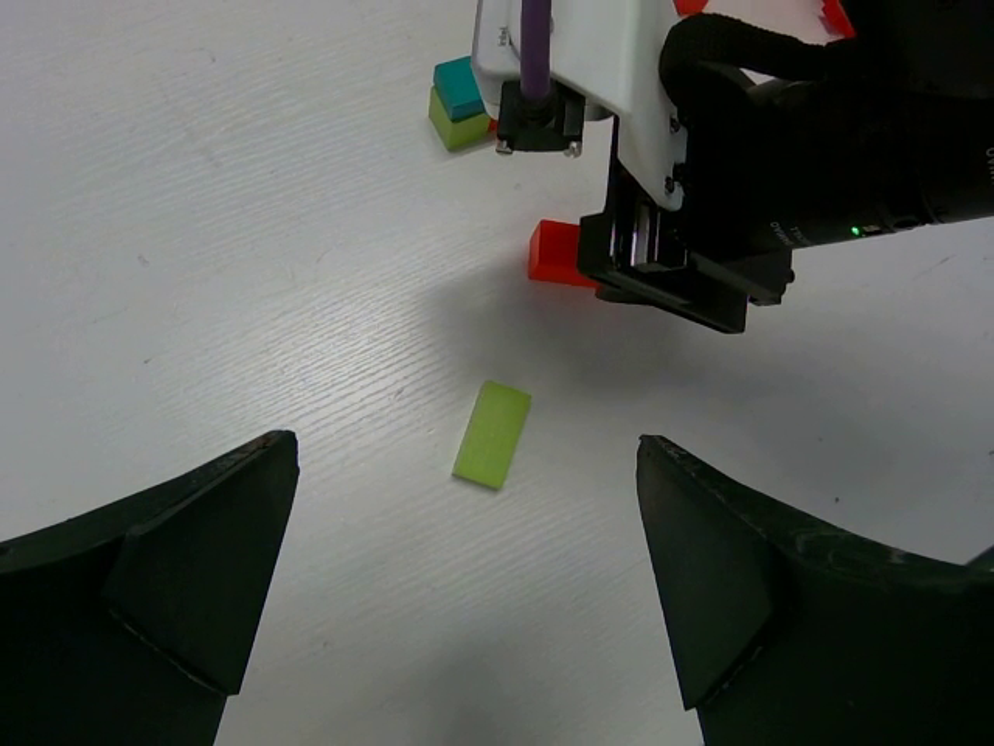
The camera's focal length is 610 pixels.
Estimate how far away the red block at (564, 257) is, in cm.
31.0
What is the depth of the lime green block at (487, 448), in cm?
30.5
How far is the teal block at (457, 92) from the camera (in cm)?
31.1
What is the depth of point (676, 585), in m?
0.118
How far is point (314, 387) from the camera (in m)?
0.305
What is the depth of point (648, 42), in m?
0.163
